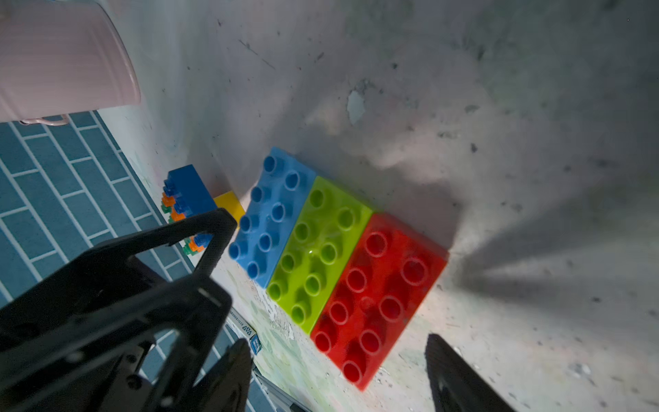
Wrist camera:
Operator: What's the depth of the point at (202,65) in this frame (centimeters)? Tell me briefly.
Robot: 17.0 centimetres.
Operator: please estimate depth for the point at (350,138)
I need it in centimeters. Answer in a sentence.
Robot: The point at (350,138) sits about 11.0 centimetres away.
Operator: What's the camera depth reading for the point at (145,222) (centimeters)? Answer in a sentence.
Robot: I'd estimate 56.1 centimetres.
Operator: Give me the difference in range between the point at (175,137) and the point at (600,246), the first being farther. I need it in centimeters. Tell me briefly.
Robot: 20.8 centimetres more distance.
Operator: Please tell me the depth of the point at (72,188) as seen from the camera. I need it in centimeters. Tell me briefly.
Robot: Around 50.1 centimetres.
